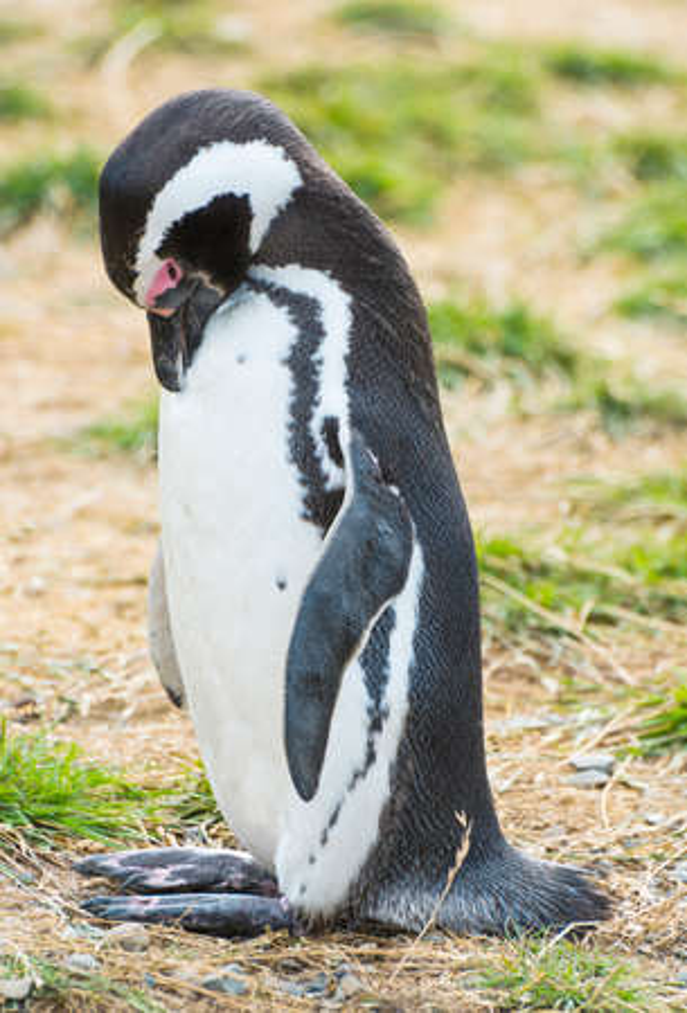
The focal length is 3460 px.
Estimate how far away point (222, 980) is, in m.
4.75
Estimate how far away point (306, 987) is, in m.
4.85
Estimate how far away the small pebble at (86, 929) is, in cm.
488.3
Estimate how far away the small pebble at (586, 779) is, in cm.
652.7
